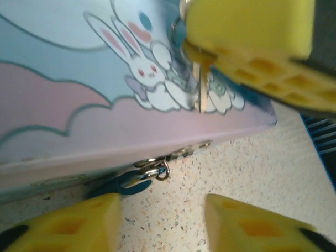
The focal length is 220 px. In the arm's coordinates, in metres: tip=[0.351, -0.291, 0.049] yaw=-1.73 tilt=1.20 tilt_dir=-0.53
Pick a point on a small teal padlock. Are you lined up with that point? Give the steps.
Small teal padlock: pixel (115, 185)
Spot straight below the gripper: (113, 217)
Gap right in the image ≈ -0.007 m
Gap up in the image ≈ 0.013 m
Image right, in the arm's axes = (cos(yaw), sin(yaw)) = (cos(-1.73), sin(-1.73)) = (-0.159, -0.987)
Image up, in the arm's axes = (-sin(yaw), cos(yaw)) = (0.987, -0.159)
Move = gap right * image right + gap up * image up = -0.007 * (-0.159, -0.987) + 0.013 * (0.987, -0.159) = (0.014, 0.005) m
New position = tip + move = (0.351, -0.291) + (0.014, 0.005) = (0.365, -0.286) m
Length of the move = sqrt(0.014^2 + 0.005^2) = 0.015 m
Lined up (within 0.02 m)? 0.015 < 0.02, so yes
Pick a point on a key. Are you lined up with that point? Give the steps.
Key: pixel (200, 90)
Spot straight below the gripper: (113, 217)
Gap right in the image ≈ -0.019 m (measured in the arm's xy plane; from this camera angle, the point appears right of the landing spot)
Gap up in the image ≈ 0.027 m
Image right, in the arm's axes = (cos(yaw), sin(yaw)) = (cos(-1.73), sin(-1.73)) = (-0.159, -0.987)
Image up, in the arm's axes = (-sin(yaw), cos(yaw)) = (0.987, -0.159)
Move = gap right * image right + gap up * image up = -0.019 * (-0.159, -0.987) + 0.027 * (0.987, -0.159) = (0.030, 0.014) m
New position = tip + move = (0.351, -0.291) + (0.030, 0.014) = (0.381, -0.277) m
Length of the move = sqrt(0.030^2 + 0.014^2) = 0.033 m
Lined up (within 0.02 m)? 0.033 >= 0.02, so no
